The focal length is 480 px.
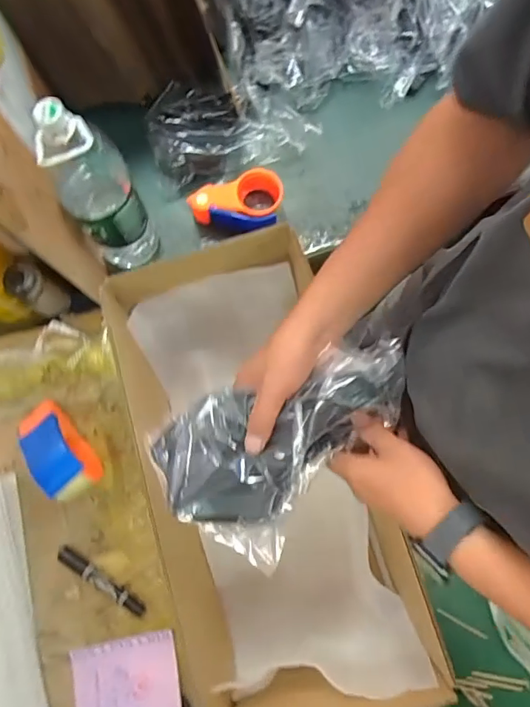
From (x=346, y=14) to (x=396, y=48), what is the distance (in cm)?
10.8

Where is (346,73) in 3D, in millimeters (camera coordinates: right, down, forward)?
(152, -523, 893)

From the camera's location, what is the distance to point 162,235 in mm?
849

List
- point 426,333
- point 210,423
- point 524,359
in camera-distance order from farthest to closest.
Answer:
point 210,423
point 426,333
point 524,359

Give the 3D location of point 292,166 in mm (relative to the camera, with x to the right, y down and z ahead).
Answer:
(49, -335, 857)

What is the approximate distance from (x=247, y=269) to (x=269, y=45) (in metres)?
0.416

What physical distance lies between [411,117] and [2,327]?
0.827m

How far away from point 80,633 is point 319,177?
81.5cm

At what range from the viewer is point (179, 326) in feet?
2.469

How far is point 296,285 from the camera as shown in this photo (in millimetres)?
685

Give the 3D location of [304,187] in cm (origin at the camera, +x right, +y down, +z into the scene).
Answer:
(7.2, -30.8, 88.6)

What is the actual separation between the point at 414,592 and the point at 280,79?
81.8 cm

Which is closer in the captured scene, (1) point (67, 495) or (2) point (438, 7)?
(1) point (67, 495)

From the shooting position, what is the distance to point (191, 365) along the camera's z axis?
2.641ft

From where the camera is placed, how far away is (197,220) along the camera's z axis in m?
0.835

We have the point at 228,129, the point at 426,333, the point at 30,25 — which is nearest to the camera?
the point at 426,333

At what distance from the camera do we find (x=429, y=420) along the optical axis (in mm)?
435

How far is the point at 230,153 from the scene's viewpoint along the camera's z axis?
0.832 metres

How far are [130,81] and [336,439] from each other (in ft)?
2.387

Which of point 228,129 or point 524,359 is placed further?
point 228,129

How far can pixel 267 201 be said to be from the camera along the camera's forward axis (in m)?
0.871

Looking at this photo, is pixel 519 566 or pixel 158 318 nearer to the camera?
pixel 519 566

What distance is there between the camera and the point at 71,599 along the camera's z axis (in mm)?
652
